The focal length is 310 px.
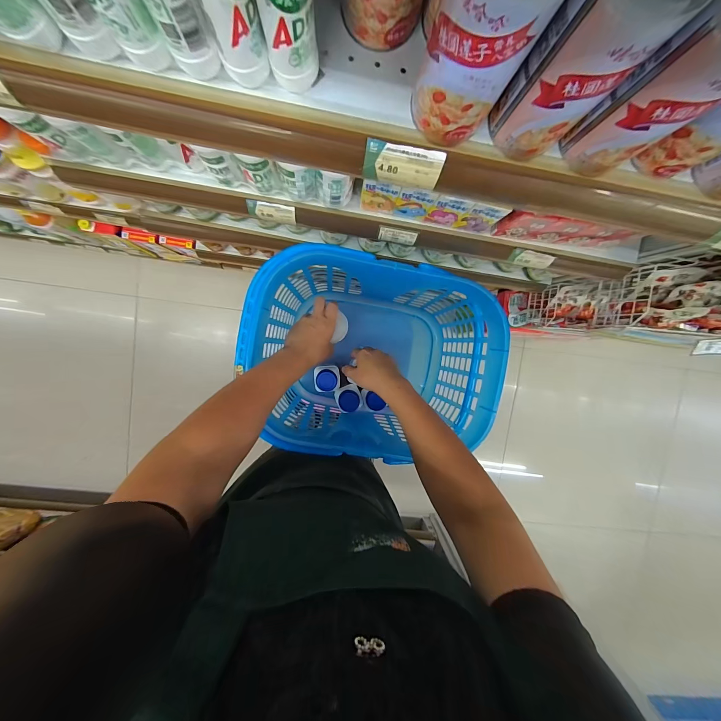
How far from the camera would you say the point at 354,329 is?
73.4 cm

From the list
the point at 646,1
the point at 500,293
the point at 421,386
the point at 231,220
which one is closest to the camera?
the point at 646,1

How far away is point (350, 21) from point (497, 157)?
0.161 meters

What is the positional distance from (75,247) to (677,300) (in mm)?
1660

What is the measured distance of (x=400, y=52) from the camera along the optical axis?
0.848 feet

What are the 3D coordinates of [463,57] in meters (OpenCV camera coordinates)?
(0.064, -0.188, 0.189)

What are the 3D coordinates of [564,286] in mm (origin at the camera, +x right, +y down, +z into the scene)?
(485, -176, 727)

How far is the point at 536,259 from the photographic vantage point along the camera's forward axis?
0.498 meters

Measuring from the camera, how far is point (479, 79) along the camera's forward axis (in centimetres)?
20.1

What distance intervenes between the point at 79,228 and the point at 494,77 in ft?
3.487

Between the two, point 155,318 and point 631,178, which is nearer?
point 631,178

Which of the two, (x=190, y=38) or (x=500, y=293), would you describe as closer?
(x=190, y=38)

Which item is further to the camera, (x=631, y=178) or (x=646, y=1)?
(x=631, y=178)

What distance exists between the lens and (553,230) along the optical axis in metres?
0.441

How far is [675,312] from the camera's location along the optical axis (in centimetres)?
51.5

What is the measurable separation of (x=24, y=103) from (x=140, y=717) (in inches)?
17.35

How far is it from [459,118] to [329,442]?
0.437 m

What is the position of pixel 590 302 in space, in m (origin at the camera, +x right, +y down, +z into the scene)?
(0.589, -0.149, 0.782)

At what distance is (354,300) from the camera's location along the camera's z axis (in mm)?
673

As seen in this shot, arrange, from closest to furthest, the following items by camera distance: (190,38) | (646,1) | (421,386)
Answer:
1. (646,1)
2. (190,38)
3. (421,386)

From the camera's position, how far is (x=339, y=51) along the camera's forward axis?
256 millimetres

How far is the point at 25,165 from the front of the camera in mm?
484

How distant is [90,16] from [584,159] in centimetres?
38.8
